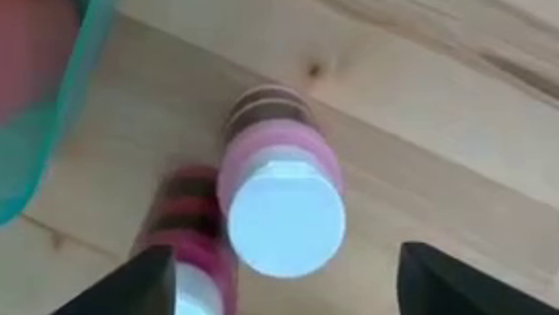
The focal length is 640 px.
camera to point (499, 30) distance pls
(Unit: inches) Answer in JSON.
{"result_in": 9.2}
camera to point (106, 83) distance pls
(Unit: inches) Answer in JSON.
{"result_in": 9.1}
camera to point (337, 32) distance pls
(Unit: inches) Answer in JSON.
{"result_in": 9.1}
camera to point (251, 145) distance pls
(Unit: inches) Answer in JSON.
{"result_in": 6.2}
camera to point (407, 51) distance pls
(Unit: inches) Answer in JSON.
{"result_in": 9.2}
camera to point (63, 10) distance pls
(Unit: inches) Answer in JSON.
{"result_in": 7.9}
